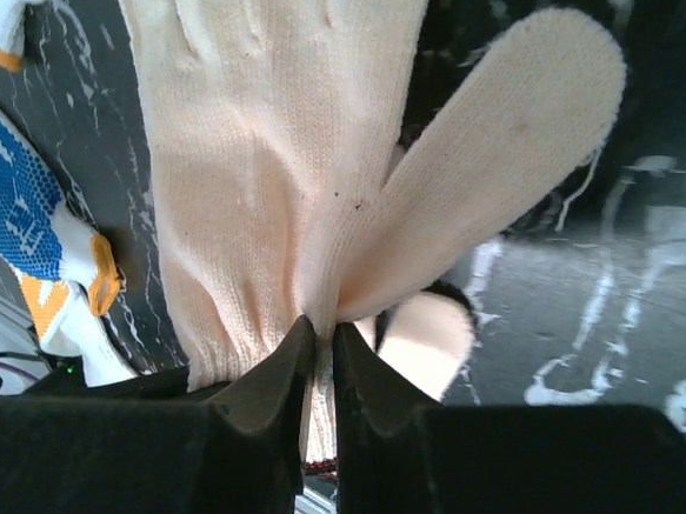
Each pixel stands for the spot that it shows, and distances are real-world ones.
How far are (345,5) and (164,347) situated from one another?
28.9cm

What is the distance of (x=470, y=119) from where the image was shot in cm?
10.7

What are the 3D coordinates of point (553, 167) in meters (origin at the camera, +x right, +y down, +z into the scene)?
(0.047, -0.020, 0.103)

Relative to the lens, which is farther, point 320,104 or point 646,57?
point 320,104

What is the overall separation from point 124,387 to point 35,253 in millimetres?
246

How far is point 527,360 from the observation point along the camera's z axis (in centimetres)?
16.5

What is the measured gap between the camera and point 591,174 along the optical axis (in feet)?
0.401

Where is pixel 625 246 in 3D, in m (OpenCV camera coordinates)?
(0.077, -0.003, 0.127)

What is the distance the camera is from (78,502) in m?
0.028

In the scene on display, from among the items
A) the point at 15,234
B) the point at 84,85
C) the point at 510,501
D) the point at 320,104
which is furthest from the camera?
the point at 15,234

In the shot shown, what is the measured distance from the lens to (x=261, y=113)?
0.463ft

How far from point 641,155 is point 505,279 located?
0.054m

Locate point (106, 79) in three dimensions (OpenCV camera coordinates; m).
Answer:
(-0.111, -0.083, 0.213)

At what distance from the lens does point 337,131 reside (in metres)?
0.132

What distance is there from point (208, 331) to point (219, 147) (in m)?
0.061

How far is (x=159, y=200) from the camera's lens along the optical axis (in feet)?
0.516

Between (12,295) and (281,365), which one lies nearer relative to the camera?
(281,365)

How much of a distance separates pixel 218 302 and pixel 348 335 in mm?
53

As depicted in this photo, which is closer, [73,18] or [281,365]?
[281,365]

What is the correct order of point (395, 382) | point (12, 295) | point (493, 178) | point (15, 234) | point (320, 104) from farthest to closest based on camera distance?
point (12, 295) > point (15, 234) > point (320, 104) > point (493, 178) > point (395, 382)

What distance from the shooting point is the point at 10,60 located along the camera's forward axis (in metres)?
0.233

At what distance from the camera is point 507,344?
0.166 meters
